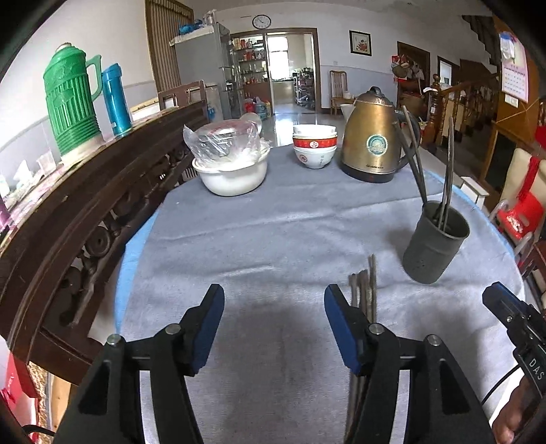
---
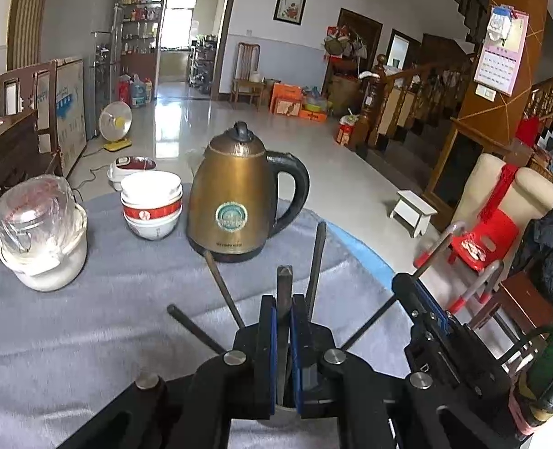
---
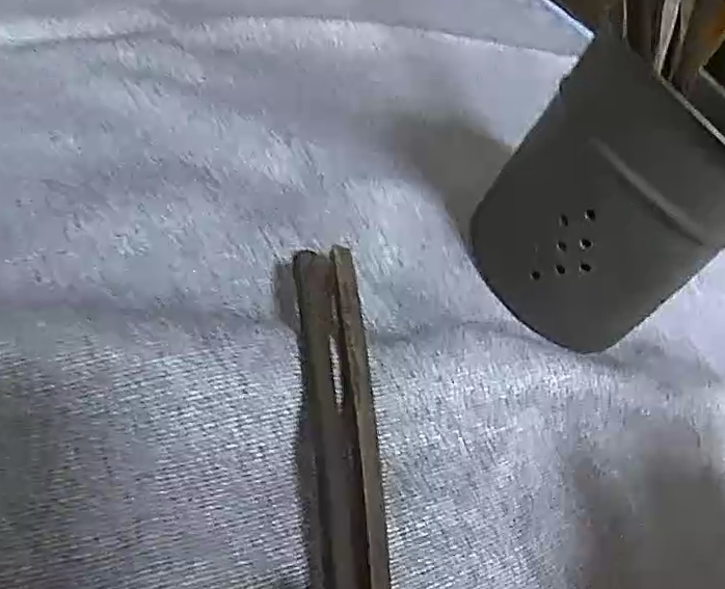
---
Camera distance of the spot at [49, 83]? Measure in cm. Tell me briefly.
Close to 20.9 cm.
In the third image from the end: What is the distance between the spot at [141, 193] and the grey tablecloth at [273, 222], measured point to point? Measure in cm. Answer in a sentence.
I get 33.5 cm.
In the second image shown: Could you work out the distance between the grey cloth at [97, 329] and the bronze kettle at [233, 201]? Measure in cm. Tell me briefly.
Roughly 29.4 cm.
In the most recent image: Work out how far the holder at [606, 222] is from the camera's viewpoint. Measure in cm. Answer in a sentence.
The depth is 18.9 cm.
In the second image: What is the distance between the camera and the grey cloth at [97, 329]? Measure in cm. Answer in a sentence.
It's 33.0 cm away.
